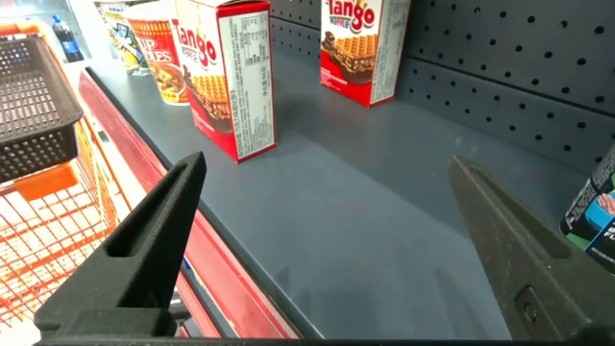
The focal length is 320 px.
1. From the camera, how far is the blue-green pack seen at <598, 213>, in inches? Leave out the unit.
7.8
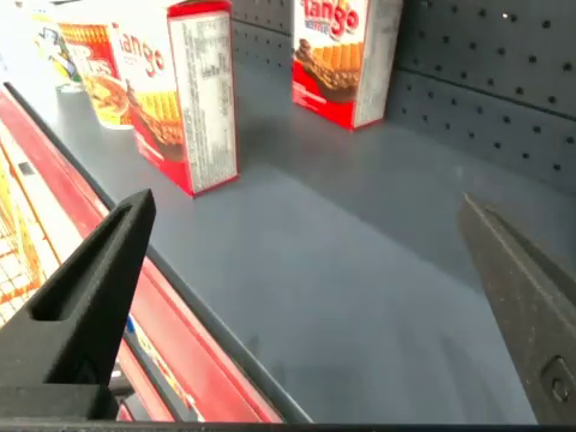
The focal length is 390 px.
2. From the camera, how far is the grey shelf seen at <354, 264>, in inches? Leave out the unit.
9.6
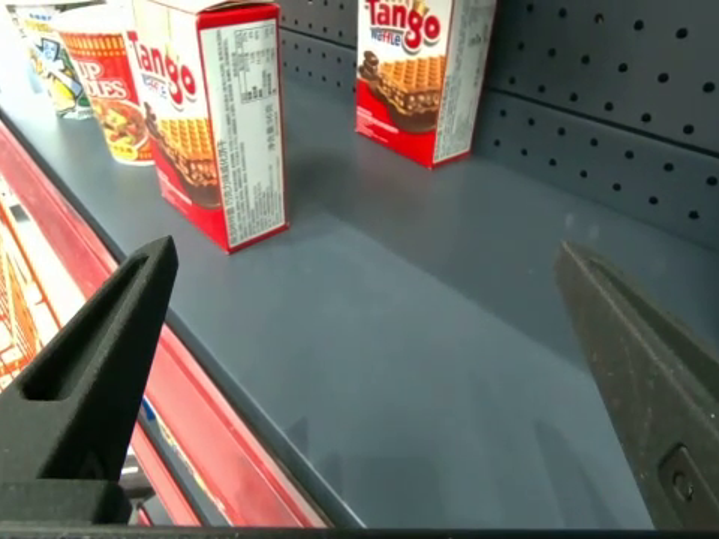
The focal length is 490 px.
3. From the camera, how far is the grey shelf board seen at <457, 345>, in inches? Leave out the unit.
9.3
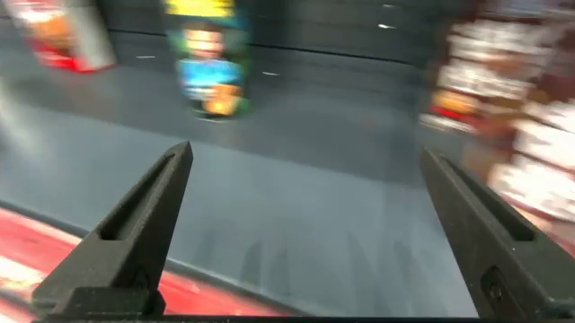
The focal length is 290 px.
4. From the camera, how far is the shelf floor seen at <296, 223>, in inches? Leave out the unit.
9.8
